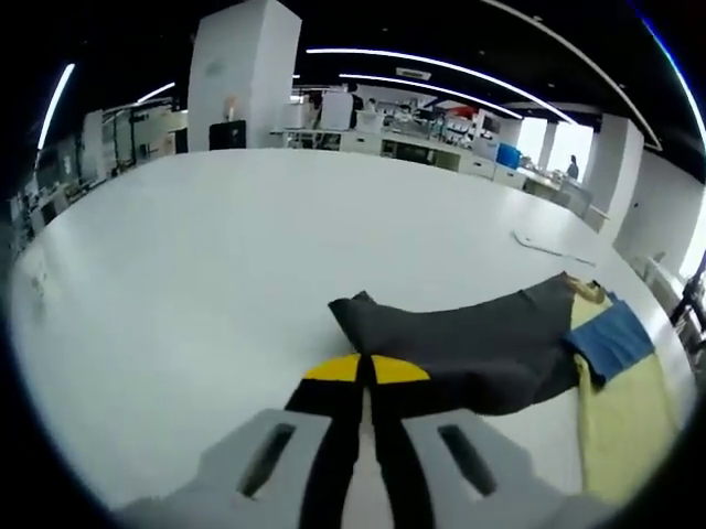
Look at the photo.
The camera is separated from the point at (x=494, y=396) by 12.8 cm.
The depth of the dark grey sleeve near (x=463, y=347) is 17.6 cm.
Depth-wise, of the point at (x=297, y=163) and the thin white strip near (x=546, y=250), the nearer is the thin white strip near (x=546, y=250).
